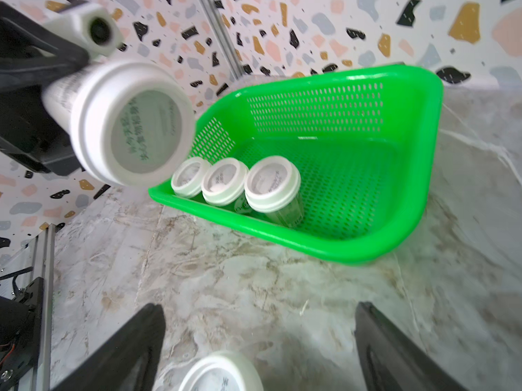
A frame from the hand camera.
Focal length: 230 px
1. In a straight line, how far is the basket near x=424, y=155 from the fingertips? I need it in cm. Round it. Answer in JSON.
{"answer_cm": 19}
